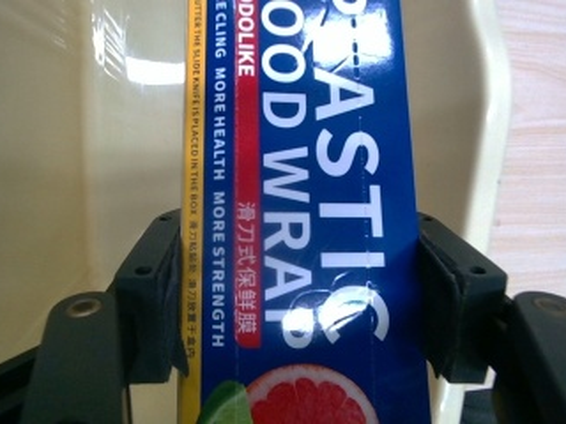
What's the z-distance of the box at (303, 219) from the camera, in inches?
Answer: Roughly 3.4 inches.
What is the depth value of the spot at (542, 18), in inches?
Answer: About 11.2 inches.
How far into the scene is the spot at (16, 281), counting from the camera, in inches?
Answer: Somewhere near 5.6 inches.
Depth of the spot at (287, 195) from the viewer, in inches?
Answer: The spot at (287, 195) sits about 3.4 inches away.
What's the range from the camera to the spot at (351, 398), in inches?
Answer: About 3.2 inches.
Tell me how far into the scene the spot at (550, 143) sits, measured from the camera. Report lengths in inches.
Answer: Around 12.2 inches.
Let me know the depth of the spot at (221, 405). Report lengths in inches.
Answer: Its depth is about 3.0 inches.
